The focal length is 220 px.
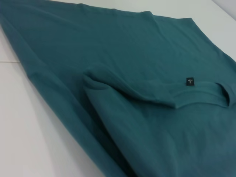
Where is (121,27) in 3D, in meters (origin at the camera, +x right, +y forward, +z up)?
(0.012, 0.497, 0.138)

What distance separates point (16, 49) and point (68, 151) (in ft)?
0.587

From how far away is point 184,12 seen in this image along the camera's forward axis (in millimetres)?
720

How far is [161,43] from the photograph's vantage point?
0.514 metres

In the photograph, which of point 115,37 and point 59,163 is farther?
point 115,37

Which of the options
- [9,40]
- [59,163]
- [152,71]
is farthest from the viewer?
[152,71]

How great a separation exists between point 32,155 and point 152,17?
0.475m

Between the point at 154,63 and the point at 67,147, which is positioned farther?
the point at 154,63

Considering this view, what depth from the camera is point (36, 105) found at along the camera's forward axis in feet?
0.908

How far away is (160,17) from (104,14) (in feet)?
0.590

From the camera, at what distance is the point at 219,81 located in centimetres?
48.7

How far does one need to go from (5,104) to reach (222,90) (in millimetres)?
402

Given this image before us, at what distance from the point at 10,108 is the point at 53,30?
0.187m

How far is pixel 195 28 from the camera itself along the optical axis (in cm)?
64.7

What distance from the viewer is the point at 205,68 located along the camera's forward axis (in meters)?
0.505

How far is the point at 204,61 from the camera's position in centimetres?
53.2

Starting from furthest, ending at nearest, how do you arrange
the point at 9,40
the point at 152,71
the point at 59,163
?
1. the point at 152,71
2. the point at 9,40
3. the point at 59,163

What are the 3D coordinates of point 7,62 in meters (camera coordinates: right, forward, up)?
(-0.149, 0.313, 0.039)

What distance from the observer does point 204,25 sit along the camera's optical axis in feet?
2.326

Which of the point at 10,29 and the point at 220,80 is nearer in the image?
the point at 10,29

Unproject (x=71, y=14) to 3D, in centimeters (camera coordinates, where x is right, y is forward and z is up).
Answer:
(-8.9, 45.3, 15.1)

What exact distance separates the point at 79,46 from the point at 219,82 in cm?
30.1

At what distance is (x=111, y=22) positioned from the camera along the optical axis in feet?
1.626
